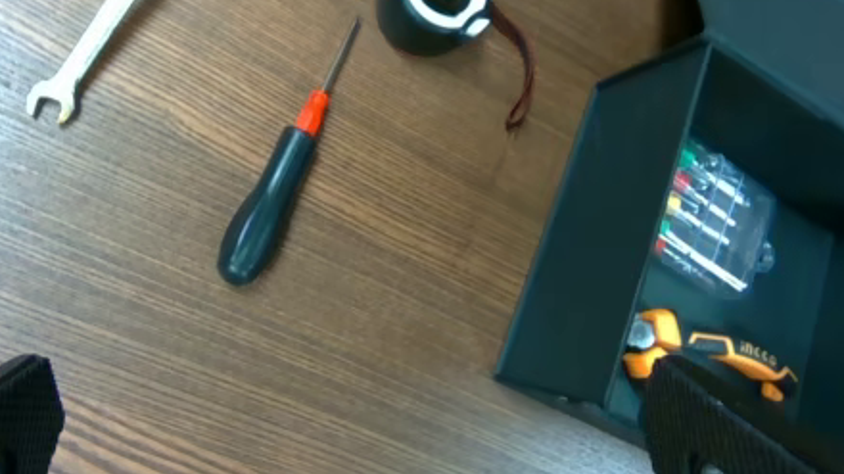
left or right from the gripper to the red-handled screwdriver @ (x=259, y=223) ... left
fingertip approach distance the red-handled screwdriver ... 17 cm
